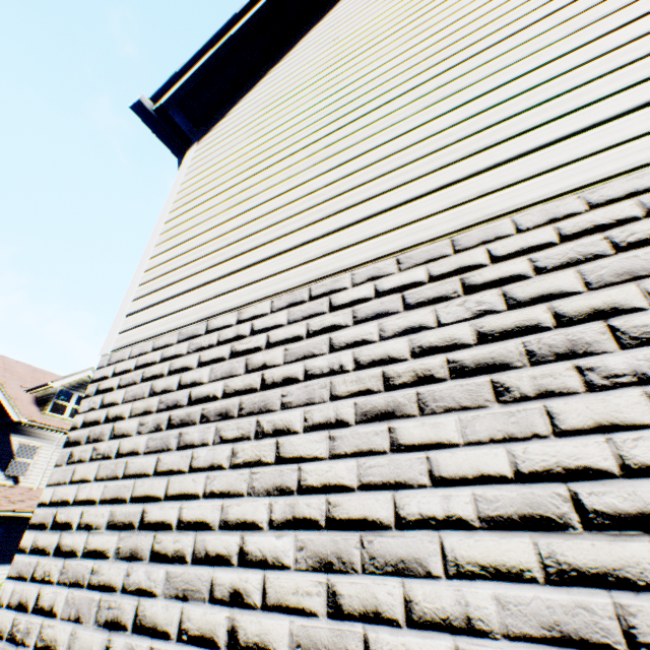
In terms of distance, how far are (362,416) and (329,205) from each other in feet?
4.66

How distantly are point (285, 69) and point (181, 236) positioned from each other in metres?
2.67

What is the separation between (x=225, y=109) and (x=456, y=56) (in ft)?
10.8

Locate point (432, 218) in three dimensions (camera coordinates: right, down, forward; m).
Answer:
(0.54, -0.54, 1.64)

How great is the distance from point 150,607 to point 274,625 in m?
0.61

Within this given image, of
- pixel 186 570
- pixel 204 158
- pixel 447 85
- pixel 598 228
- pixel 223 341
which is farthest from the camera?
pixel 204 158

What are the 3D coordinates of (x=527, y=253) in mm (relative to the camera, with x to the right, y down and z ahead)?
(813, -287, 1304)

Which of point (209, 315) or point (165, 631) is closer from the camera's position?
point (165, 631)

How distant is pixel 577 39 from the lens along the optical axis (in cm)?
178

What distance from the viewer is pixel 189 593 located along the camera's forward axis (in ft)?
4.19

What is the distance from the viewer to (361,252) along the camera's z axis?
177cm

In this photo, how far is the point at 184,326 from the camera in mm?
2242

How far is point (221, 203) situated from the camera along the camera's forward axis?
116 inches

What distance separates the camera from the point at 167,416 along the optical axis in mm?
1861

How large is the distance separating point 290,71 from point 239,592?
4.83 meters

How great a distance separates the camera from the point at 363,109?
256 centimetres

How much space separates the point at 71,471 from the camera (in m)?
2.04

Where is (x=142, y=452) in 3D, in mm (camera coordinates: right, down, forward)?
(-1016, 710, 1812)

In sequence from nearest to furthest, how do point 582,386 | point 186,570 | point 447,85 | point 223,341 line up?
1. point 582,386
2. point 186,570
3. point 223,341
4. point 447,85

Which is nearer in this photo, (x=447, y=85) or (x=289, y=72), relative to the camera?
(x=447, y=85)

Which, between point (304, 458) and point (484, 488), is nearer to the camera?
point (484, 488)

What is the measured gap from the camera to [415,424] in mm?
1185

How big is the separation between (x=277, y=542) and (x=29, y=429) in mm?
21074
